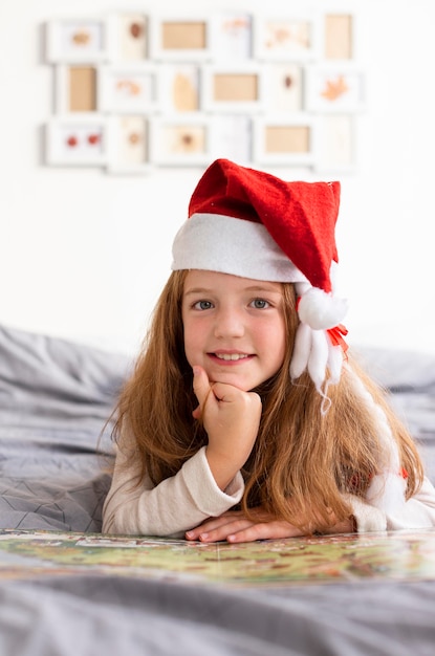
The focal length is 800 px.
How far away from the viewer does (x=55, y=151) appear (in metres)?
2.80

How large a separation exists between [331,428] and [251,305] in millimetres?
201

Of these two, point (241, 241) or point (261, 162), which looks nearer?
point (241, 241)

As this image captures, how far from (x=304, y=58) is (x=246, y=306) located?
6.68ft

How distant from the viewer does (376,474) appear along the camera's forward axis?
1061 millimetres

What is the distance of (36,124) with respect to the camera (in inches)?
112

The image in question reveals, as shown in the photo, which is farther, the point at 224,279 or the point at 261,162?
the point at 261,162

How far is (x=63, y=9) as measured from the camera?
2.83 metres

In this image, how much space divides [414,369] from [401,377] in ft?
0.17

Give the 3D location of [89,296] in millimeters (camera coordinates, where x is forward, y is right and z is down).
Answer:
(2857, -455, -114)

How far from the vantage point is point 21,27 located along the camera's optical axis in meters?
2.82

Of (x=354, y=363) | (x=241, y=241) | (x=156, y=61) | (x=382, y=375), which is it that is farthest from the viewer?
(x=156, y=61)

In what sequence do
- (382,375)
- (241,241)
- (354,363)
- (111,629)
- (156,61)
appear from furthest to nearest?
(156,61)
(382,375)
(354,363)
(241,241)
(111,629)

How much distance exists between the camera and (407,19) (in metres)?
2.86

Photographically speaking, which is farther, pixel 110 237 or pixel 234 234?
pixel 110 237

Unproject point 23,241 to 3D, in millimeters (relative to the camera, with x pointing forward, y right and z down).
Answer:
(2850, -688, -307)

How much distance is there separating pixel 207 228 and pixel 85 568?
49 cm

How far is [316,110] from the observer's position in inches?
111

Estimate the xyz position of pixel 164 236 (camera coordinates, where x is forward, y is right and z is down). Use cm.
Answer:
(285, -19, -32)

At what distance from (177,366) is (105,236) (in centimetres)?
176

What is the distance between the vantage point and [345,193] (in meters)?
2.86

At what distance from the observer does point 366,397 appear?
110cm

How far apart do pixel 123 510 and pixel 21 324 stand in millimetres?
1959
